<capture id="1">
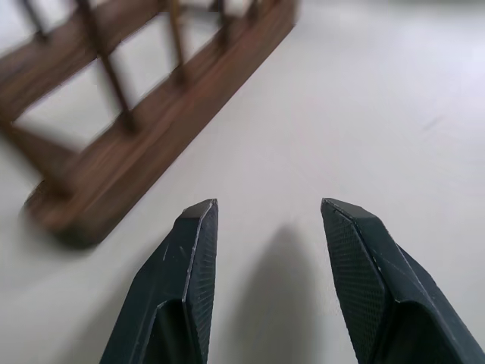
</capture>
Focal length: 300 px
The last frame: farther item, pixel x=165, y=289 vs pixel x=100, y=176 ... Pixel x=100, y=176.
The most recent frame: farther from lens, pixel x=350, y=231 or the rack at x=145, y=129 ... The rack at x=145, y=129.
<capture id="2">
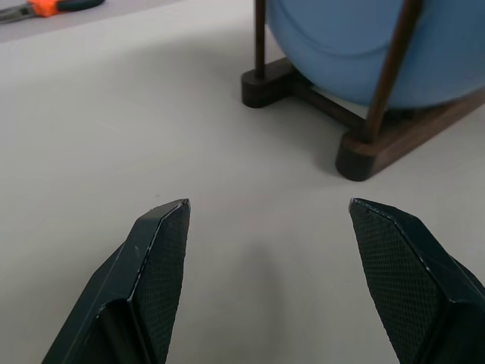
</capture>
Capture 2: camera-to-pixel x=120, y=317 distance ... 2.3 inches.
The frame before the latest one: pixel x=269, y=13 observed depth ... 7.6 inches.
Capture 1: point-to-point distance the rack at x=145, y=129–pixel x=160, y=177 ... 0.9 inches.
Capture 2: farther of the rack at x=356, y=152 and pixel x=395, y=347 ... The rack at x=356, y=152.
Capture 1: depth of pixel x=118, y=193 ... 4.8 inches.
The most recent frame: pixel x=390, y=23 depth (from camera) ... 5.0 inches.
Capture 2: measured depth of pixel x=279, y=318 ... 4.4 inches.
